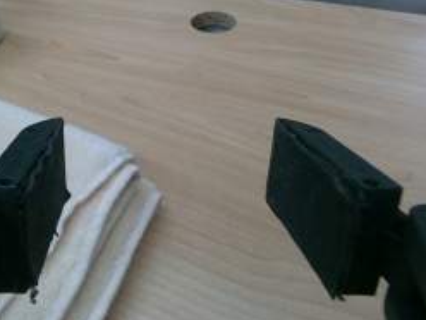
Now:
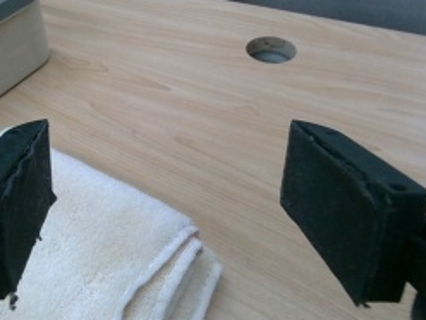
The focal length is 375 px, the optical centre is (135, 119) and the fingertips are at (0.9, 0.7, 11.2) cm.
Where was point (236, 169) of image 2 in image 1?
[179, 120]
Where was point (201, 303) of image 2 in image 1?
[140, 225]
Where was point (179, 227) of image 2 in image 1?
[116, 156]
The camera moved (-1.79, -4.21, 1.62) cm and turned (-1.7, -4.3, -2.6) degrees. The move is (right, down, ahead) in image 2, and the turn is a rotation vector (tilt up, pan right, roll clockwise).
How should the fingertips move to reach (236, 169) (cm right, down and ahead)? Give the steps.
Same point in image 1: (179, 120)
Lens distortion: small
With the camera's turn undone = (179, 120) rotated by (1.7, 4.3, 2.6) degrees = (208, 111)
Disparity in y = 111 - 169 = -58 px
Pixels from centre = 111 - 119 = -8 px
Depth = (focal length * move down - pixels from centre * move ahead) / disparity = (375 * (-4.21) - (-8) * 1.62) / (-58) = (-1578.75 - (-12.96)) / (-58) = -1565.79 / (-58) = 27.0 cm
Right of the camera = (x - centre x) * depth / focal length = (236 - 135) * 27.0 / 375 = 7.3 cm
Down from the camera = (y - centre y) * depth / focal length = (169 - 119) * 27.0 / 375 = 3.6 cm
Offset = (right, down, depth) - fingertips = (7.3, 3.6, 27.0) - (0.9, 0.7, 11.2) = (6.4, 2.9, 15.8) cm
Between the fingers? no
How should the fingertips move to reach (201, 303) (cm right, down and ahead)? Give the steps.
Same point in image 1: (140, 225)
Lens distortion: small
With the camera's turn undone = (140, 225) rotated by (1.7, 4.3, 2.6) degrees = (164, 214)
Disparity in y = 214 - 303 = -89 px
Pixels from centre = 214 - 119 = 95 px
Depth = (focal length * move down - pixels from centre * move ahead) / disparity = (375 * (-4.21) - 95 * 1.62) / (-89) = (-1578.75 - 153.9) / (-89) = -1732.65 / (-89) = 19.5 cm
Right of the camera = (x - centre x) * depth / focal length = (201 - 135) * 19.5 / 375 = 3.4 cm
Down from the camera = (y - centre y) * depth / focal length = (303 - 119) * 19.5 / 375 = 9.6 cm
Offset = (right, down, depth) - fingertips = (3.4, 9.6, 19.5) - (0.9, 0.7, 11.2) = (2.5, 8.9, 8.3) cm
Between the fingers? no
